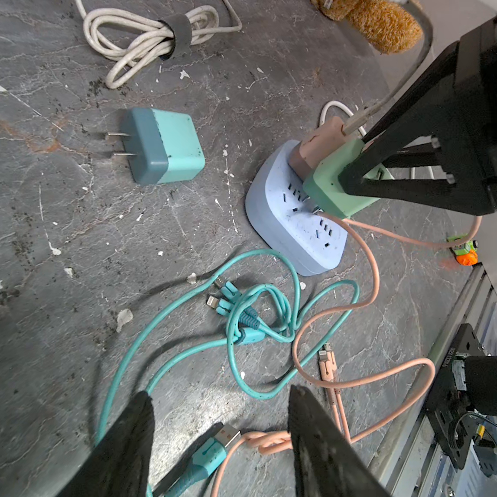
(1) From fingertips to the teal adapter at (161,142), what's the distance? No need to be exact. Tell me briefly.
Solution: About 6 inches from the teal adapter at (161,142).
(2) How long is a straight line from the fingertips to the green adapter at (323,187)? No need to be exact. Tell me briefly.
Solution: approx 6 inches
